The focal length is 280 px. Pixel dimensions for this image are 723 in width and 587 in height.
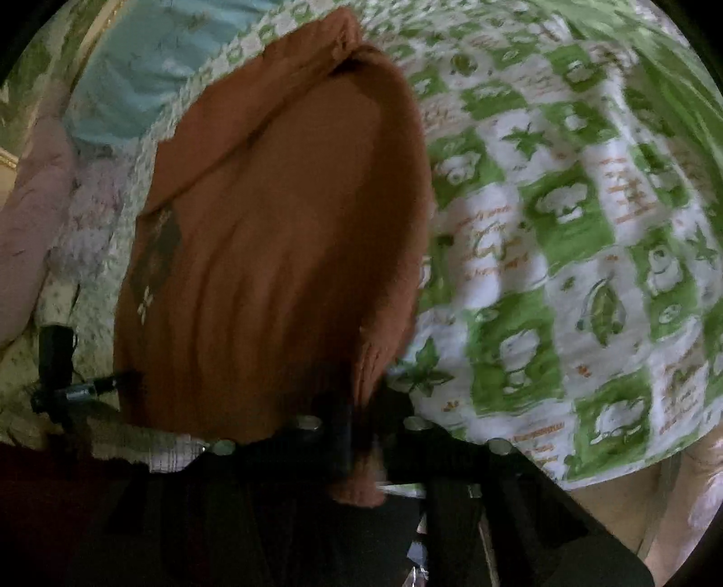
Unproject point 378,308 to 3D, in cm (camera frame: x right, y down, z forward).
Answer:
(0.8, 0.4, 11.6)

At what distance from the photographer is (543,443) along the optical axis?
83mm

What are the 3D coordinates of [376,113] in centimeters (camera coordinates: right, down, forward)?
(1.2, -12.6, 16.0)

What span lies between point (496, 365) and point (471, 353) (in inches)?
0.46

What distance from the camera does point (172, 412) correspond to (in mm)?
202

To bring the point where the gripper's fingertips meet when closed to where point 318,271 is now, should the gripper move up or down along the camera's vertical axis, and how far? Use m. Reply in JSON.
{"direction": "up", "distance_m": 0.051}

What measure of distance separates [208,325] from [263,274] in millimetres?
72

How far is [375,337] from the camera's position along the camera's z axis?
111 millimetres

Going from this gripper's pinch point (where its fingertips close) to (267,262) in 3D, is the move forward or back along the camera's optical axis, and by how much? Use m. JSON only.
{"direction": "forward", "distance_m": 0.034}

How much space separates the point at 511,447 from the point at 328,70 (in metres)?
0.32

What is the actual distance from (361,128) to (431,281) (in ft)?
0.39

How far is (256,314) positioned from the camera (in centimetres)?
15.9

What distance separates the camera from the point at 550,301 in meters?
0.09

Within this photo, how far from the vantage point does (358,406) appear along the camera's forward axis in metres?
0.10

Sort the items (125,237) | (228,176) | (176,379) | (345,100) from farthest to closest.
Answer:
(125,237)
(228,176)
(176,379)
(345,100)

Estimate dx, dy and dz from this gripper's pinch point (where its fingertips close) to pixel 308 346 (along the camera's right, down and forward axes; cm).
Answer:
(-2.6, -1.3, 0.6)

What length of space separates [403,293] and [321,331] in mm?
45

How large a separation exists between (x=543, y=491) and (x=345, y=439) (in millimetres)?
60

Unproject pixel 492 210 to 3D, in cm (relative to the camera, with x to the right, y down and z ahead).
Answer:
(5.8, -3.8, 10.8)

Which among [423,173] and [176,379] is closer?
[423,173]

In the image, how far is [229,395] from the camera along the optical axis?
0.527 feet

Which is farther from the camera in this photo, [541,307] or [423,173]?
[423,173]

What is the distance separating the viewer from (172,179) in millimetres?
338

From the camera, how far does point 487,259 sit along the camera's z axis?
0.344 feet

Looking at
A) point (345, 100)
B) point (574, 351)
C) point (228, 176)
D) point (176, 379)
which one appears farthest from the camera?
point (228, 176)

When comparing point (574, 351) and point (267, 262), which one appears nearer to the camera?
point (574, 351)

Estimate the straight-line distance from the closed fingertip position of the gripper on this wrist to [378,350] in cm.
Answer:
2.5
